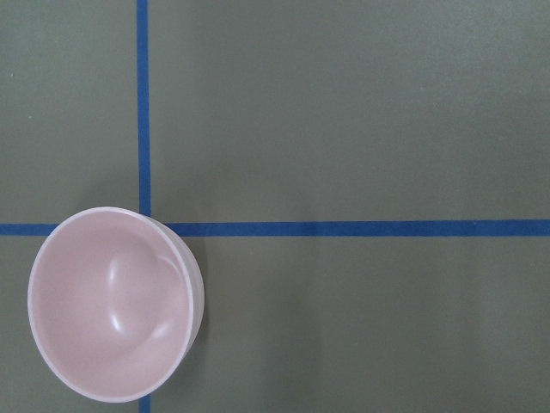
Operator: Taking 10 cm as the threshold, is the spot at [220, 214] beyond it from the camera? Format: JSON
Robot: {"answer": true}
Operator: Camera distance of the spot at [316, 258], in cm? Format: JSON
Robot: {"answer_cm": 27.1}
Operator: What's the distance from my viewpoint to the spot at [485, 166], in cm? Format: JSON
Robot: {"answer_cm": 24.6}
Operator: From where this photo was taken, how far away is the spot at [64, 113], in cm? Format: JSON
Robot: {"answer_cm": 32.6}
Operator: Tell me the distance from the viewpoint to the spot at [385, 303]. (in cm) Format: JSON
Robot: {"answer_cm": 25.9}
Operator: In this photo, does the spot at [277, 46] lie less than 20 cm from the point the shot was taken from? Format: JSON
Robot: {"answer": false}
